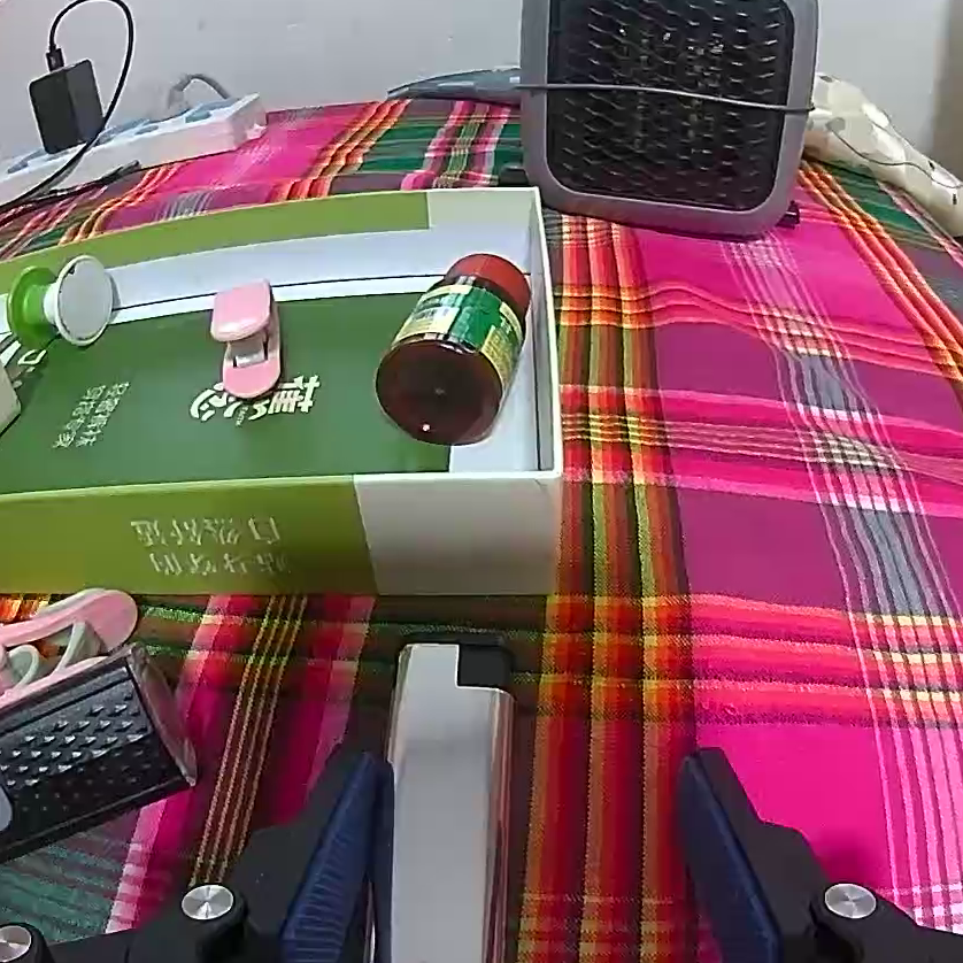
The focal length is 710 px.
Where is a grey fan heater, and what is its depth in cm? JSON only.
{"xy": [671, 105], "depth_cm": 21.9}
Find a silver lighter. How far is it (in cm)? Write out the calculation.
Position in the image: (447, 852)
Opposite edges: (392, 841), (509, 846)
Span in the image = sqrt((509 - 392)**2 + (846 - 841)**2) = 117 px
Actual span ~ 1.9 cm
Distance from the camera = focal length * actual span / span in the image = 710 * 1.9 / 117 = 11.5 cm
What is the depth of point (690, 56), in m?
0.20
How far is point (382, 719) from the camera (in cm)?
13.2
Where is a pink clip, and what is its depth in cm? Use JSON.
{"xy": [39, 662], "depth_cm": 12.3}
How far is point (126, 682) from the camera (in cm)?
10.7
